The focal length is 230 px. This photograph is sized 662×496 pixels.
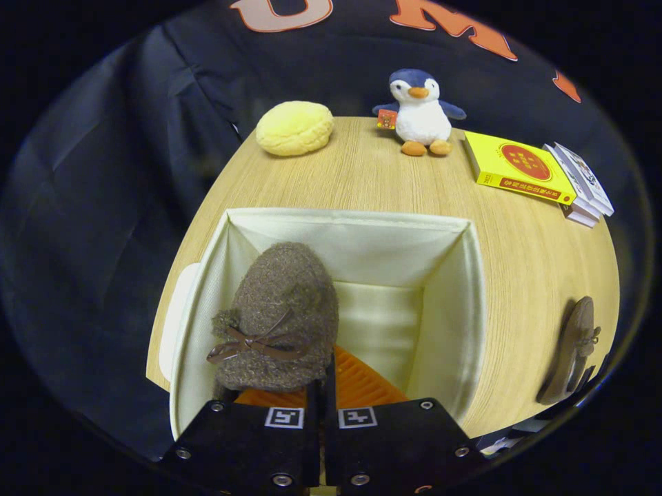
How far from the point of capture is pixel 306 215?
17.0 centimetres

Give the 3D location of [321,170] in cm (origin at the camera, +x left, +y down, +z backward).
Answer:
(1.7, -17.6, -42.3)

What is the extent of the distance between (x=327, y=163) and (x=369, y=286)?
0.997 ft

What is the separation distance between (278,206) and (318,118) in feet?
0.720

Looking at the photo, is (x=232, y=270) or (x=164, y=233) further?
(x=164, y=233)

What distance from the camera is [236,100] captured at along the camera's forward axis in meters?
0.622

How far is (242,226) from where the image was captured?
187 millimetres

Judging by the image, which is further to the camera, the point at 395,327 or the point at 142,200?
the point at 142,200

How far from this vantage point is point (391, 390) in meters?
0.082

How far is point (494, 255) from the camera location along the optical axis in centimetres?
29.4

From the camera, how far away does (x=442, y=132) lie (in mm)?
365

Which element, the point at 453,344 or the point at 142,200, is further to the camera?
the point at 142,200

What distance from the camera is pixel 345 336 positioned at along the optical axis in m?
0.251

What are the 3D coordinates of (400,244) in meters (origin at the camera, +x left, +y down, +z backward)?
(-0.057, -0.003, -0.178)

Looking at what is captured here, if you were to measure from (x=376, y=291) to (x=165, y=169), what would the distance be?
84.9 cm

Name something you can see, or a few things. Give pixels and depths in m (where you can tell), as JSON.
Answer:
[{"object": "yellow round cushion", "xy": [295, 129], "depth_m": 0.373}, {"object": "yellow book", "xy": [516, 167]}, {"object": "cream fabric storage box", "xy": [458, 290], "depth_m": 0.145}, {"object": "box lid", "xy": [176, 324]}, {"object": "fuzzy brown shoe", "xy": [279, 310]}, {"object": "penguin plush", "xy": [420, 114], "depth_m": 0.345}]

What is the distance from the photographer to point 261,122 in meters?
0.379

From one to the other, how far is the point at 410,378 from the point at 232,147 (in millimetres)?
1023
